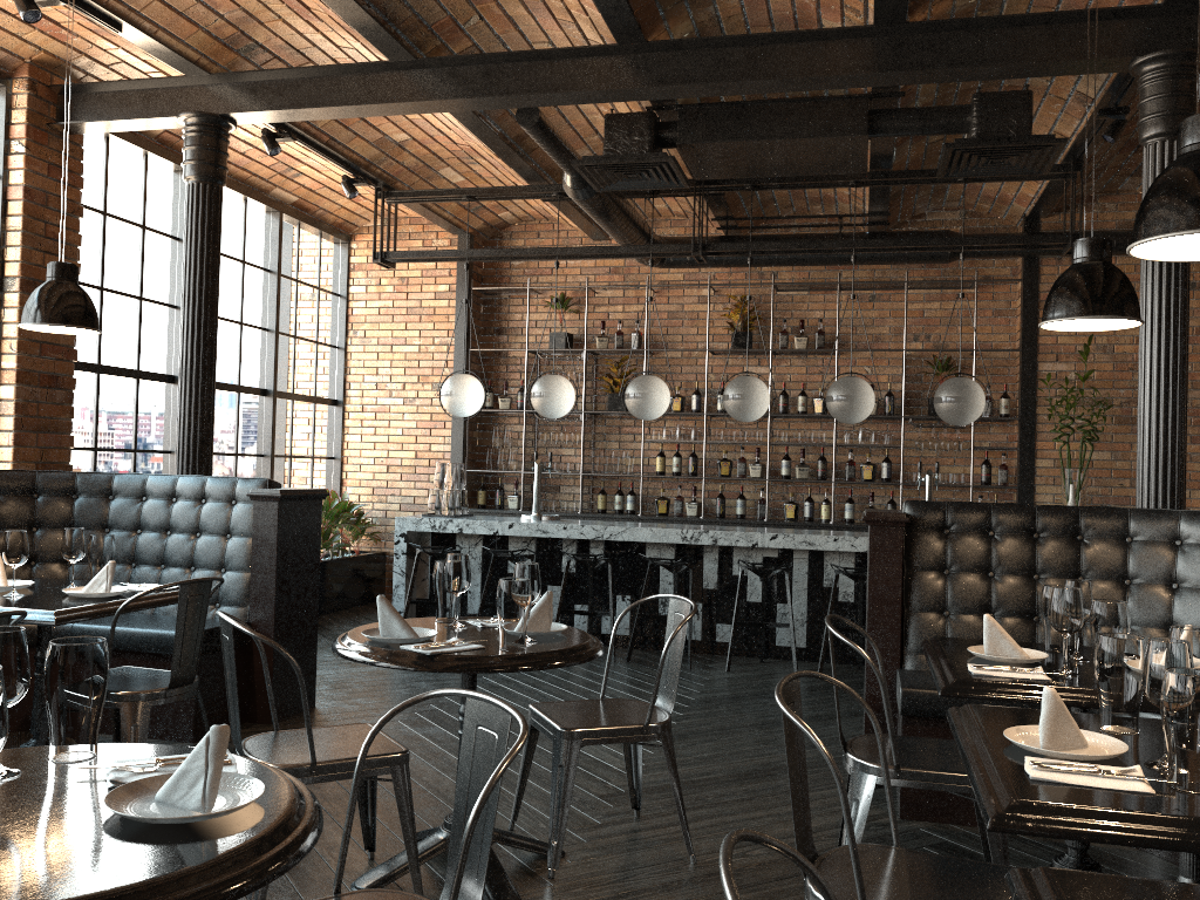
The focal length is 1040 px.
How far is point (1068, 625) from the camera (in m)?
2.907
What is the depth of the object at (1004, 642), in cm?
318.2
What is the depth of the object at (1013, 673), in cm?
293.5
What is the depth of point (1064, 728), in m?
2.043
